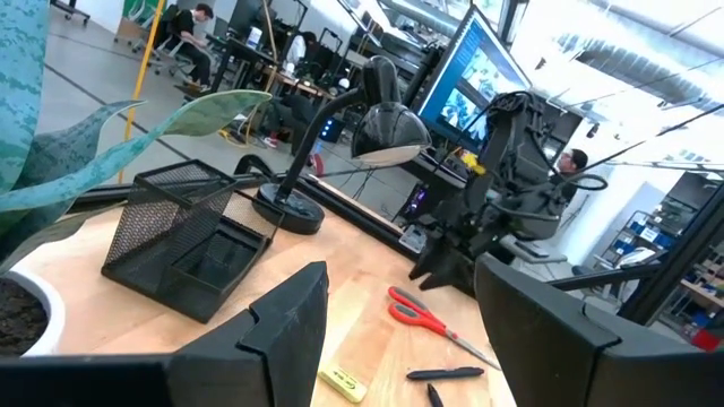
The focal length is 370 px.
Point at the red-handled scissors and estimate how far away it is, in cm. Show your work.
Pixel: (408, 309)
Edges: (395, 301), (497, 369)
Span in the image = sqrt((497 - 395)^2 + (369 - 301)^2) = 123 px
Actual span: about 17.1 cm
Distance from the camera = focal length * actual span / span in the image = 370 * 17.1 / 123 = 51.4 cm
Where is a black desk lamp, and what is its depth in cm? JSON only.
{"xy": [390, 137], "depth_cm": 55.1}
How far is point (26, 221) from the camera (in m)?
0.144
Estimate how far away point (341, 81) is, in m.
4.816
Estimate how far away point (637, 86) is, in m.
4.023
